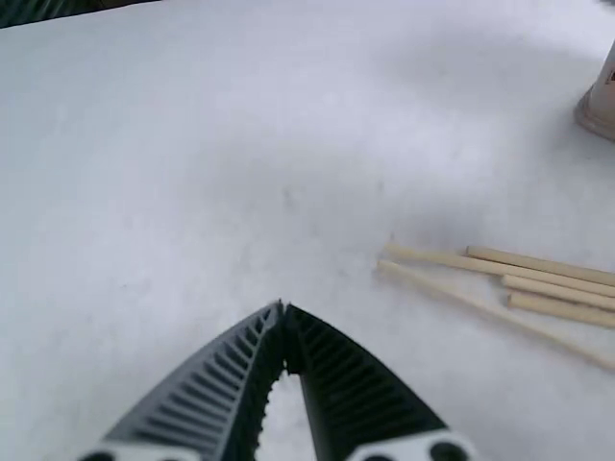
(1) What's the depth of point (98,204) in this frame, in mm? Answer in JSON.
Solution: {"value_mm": 238}
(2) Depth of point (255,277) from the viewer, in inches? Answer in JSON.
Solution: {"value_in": 8.0}
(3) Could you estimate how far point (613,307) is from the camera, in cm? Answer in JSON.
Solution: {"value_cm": 17.9}
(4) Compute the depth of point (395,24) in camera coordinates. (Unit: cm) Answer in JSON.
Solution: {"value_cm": 28.0}
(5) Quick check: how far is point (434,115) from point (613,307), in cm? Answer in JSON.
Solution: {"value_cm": 12.4}
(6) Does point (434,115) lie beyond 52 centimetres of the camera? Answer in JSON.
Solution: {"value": false}
